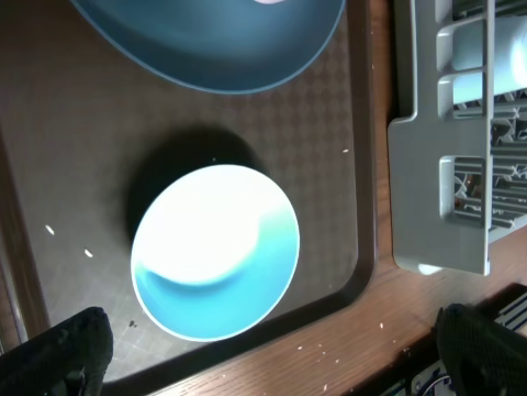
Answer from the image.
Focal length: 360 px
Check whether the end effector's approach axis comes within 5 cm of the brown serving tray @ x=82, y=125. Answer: no
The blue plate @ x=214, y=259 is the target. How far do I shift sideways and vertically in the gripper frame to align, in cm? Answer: left 4.5 / down 9.6
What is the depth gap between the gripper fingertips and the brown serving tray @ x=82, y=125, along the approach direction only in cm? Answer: 15.1
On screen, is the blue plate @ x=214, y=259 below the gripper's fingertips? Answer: no
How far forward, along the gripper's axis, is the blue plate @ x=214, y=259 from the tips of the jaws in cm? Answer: 16.4
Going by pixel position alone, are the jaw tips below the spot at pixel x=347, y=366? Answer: no
